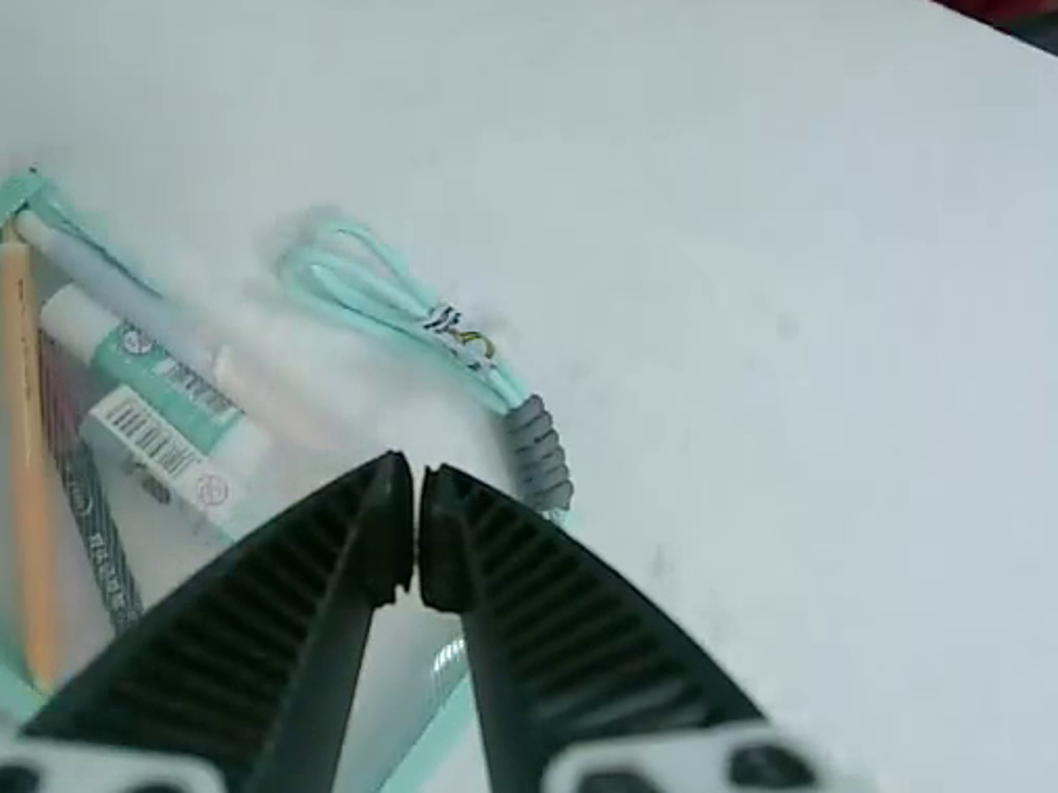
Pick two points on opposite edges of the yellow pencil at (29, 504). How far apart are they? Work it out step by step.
Real size: about 14.7 cm
Opposite edges: (10, 224), (43, 690)
Size in the image = sqrt((43 - 10)^2 + (690 - 224)^2) = 467 px
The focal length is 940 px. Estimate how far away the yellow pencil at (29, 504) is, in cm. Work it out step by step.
Distance from the camera = focal length * real size / size in the image = 940 * 14.7 / 467 = 29.6 cm
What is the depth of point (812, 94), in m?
0.363
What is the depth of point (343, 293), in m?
0.321
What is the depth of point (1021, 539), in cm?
33.8
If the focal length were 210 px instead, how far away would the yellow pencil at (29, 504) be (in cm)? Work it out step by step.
Distance from the camera = focal length * real size / size in the image = 210 * 14.7 / 467 = 6.6 cm
